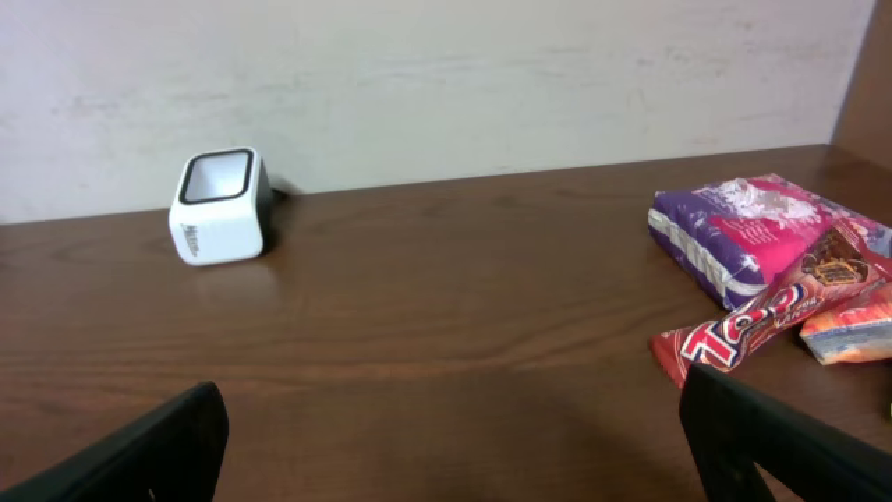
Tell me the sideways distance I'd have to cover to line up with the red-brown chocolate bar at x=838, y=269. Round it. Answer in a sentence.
The horizontal offset in the image from the tool tip to the red-brown chocolate bar at x=838, y=269 is 26 cm right.
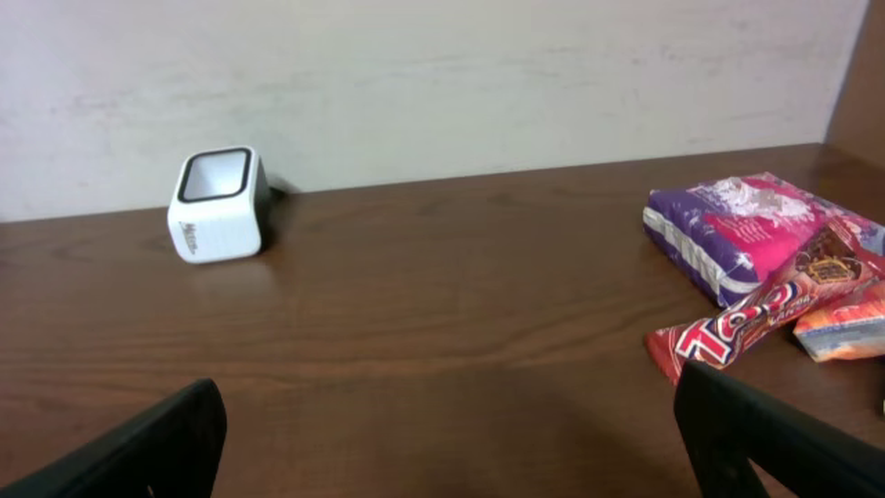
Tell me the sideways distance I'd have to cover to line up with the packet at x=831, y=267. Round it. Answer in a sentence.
The horizontal offset in the image from the tool tip to the packet at x=831, y=267 is 26 cm right.
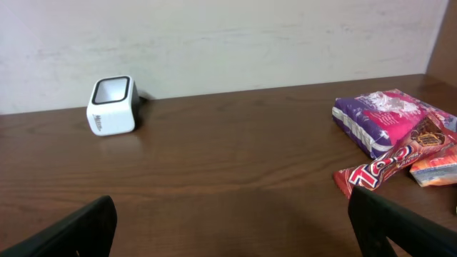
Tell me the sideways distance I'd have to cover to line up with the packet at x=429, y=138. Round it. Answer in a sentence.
The horizontal offset in the image from the tool tip to the packet at x=429, y=138 is 26 cm right.
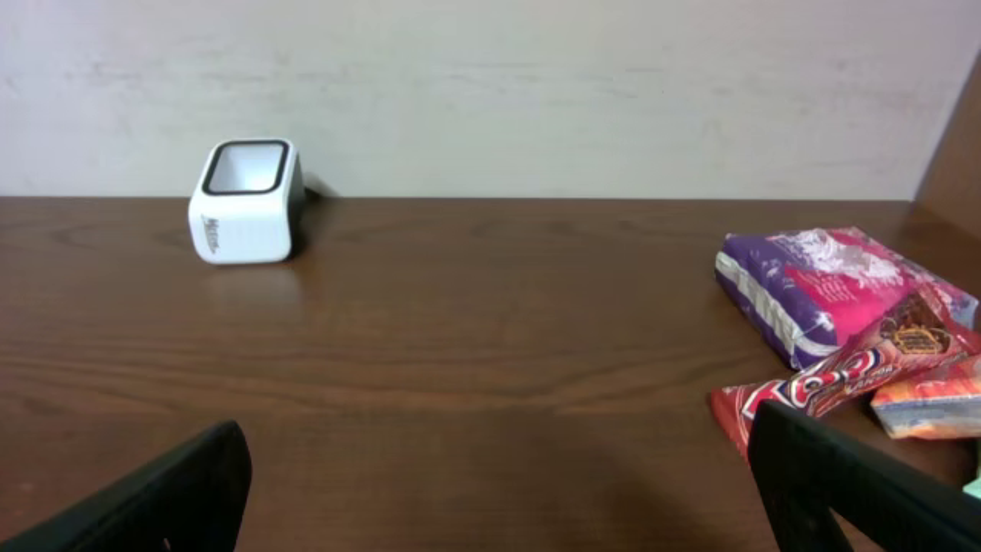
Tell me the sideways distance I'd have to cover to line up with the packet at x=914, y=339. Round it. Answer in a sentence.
The horizontal offset in the image from the tool tip to the packet at x=914, y=339 is 26 cm right.
